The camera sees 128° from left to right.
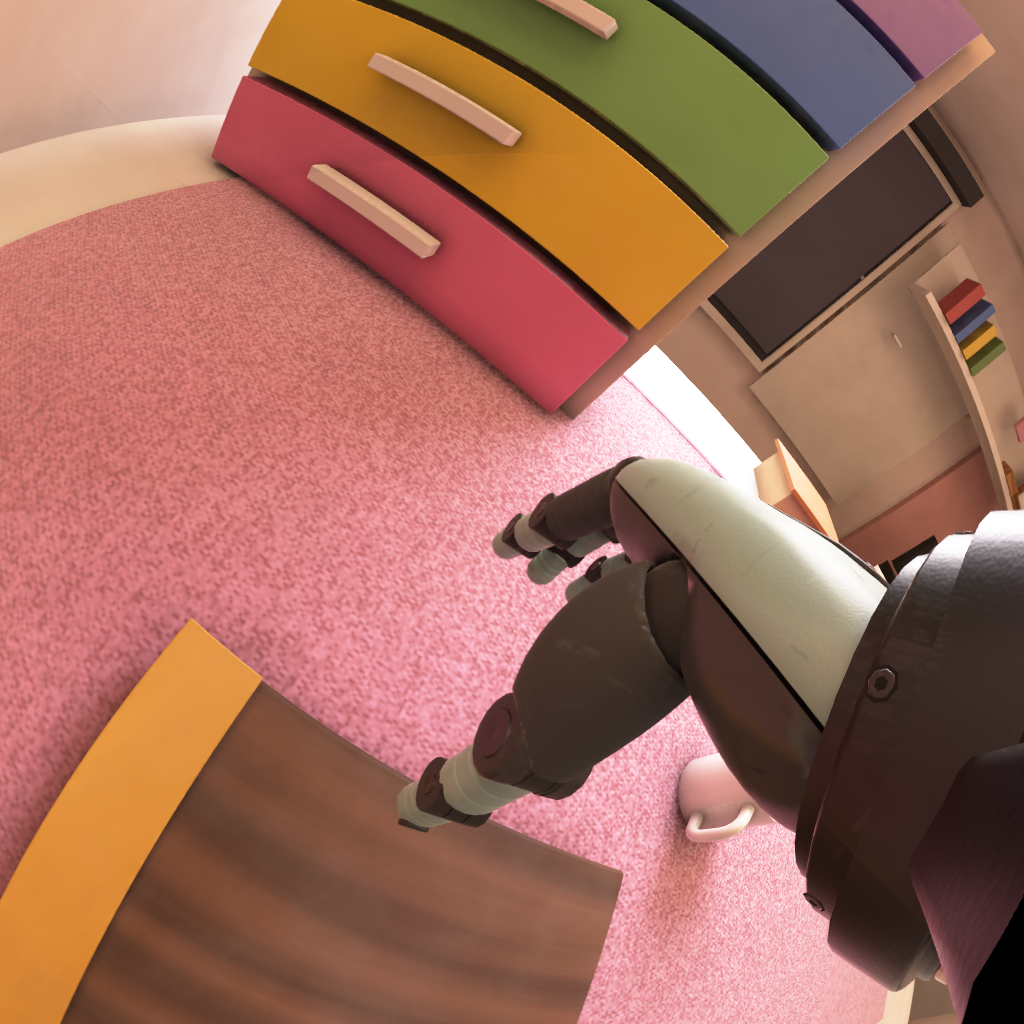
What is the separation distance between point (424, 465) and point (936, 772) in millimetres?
366

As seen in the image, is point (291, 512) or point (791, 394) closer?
point (291, 512)

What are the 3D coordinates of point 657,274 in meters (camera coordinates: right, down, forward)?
(0.140, -0.229, 0.385)

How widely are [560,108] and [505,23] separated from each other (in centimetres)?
11.4

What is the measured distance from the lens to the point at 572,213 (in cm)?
37.1

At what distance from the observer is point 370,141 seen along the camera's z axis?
366 mm

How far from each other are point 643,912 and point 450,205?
670 mm

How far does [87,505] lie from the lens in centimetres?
18.4

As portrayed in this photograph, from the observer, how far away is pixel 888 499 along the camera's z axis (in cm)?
230.8

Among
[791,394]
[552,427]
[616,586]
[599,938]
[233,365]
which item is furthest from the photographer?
[791,394]

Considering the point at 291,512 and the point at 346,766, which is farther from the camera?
the point at 291,512

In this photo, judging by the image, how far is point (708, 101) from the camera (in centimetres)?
26.0

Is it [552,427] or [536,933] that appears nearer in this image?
[536,933]

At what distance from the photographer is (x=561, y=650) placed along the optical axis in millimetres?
79

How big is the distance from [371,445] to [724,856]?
1.668 ft

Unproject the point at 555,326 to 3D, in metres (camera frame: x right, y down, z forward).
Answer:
(0.046, -0.195, 0.452)

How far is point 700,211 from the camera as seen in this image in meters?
0.36

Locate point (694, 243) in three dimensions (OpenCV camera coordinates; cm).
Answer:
(17.1, -25.1, 35.3)

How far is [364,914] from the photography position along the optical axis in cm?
14.5

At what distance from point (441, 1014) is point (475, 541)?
1.066 ft

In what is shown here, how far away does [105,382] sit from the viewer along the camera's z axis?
0.22 meters

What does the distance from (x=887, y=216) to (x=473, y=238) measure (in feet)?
7.77

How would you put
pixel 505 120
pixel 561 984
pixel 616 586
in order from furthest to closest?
pixel 505 120
pixel 561 984
pixel 616 586
